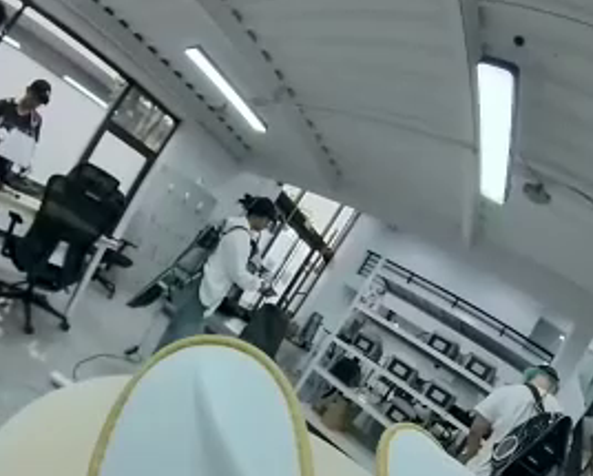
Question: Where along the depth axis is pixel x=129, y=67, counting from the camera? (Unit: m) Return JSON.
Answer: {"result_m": 4.21}

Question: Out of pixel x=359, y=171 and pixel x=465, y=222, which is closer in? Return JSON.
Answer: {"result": "pixel x=465, y=222"}

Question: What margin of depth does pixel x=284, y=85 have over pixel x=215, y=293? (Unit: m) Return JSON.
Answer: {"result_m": 1.32}

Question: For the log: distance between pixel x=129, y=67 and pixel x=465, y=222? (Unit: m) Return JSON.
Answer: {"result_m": 4.39}

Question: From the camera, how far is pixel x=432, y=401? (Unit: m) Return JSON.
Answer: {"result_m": 2.77}

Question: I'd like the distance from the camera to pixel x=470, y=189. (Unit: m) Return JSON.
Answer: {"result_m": 2.94}

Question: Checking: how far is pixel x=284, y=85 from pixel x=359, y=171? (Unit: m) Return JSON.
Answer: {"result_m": 1.43}

